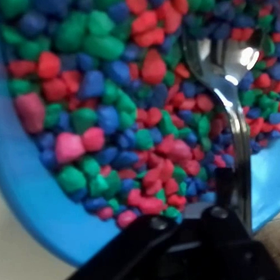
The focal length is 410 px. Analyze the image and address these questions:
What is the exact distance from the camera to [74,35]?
0.356 feet

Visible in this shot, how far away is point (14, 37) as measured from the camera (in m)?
0.102

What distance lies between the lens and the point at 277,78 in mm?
169

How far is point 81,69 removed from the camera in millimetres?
115

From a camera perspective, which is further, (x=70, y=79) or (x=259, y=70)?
(x=259, y=70)

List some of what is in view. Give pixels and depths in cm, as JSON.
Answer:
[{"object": "silver spoon", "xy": [234, 116], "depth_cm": 15.1}]

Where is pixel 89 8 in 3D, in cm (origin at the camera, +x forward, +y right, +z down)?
(11.1, -1.3, -3.4)

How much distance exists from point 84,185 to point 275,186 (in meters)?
0.096

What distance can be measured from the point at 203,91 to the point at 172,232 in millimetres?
59

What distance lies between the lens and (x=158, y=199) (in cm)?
14.7

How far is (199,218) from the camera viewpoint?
0.123 meters

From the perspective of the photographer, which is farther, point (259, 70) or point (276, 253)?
point (276, 253)

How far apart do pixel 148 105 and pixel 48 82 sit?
4.1cm

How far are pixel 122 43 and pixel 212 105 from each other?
2.11 inches

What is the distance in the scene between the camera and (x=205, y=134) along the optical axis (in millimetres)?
162

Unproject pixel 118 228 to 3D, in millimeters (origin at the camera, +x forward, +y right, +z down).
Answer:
(137, -7, 29)

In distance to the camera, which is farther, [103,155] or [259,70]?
[259,70]

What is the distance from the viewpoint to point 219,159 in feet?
0.564
